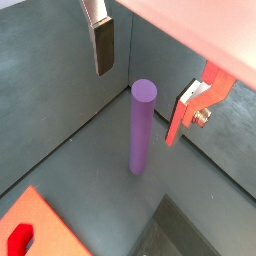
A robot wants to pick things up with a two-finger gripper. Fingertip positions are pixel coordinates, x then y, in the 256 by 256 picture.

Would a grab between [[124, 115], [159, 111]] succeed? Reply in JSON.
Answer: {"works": true}

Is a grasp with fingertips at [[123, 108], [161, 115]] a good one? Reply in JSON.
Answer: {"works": true}

